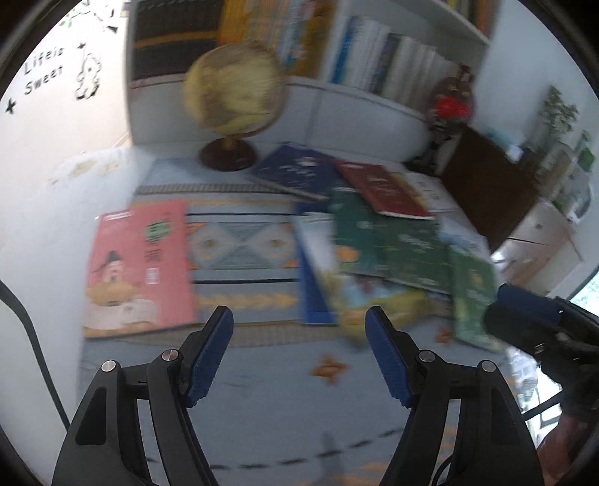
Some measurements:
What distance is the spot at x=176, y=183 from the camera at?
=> about 15.2in
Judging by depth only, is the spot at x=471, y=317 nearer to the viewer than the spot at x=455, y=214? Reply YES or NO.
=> YES
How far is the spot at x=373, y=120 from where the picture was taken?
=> about 21.2in
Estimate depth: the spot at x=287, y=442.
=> about 6.8in
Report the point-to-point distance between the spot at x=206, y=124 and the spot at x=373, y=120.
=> about 17.4in
